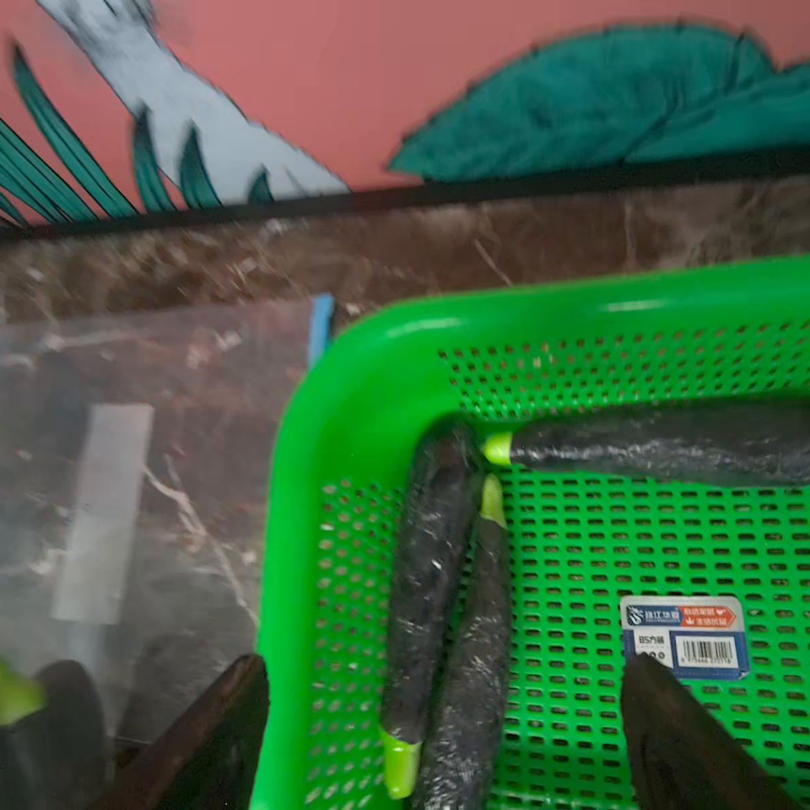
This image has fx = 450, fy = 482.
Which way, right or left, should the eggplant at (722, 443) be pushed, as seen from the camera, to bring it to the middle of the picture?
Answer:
left
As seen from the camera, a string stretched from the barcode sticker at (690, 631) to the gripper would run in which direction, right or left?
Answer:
left
